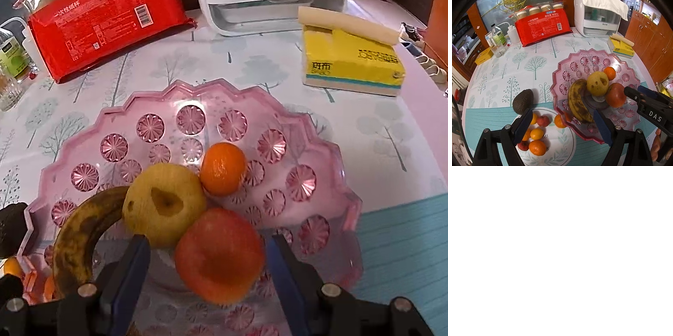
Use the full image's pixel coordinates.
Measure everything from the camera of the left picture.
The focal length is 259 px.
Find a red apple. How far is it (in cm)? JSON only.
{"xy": [220, 255], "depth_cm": 15.7}
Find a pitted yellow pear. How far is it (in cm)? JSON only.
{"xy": [165, 207], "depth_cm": 19.5}
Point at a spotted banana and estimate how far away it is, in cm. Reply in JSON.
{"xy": [81, 241], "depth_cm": 19.0}
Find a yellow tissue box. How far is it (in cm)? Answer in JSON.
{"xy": [351, 63], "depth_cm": 25.3}
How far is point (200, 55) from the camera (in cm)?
38.6
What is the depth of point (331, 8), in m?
0.34
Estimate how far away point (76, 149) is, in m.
0.24
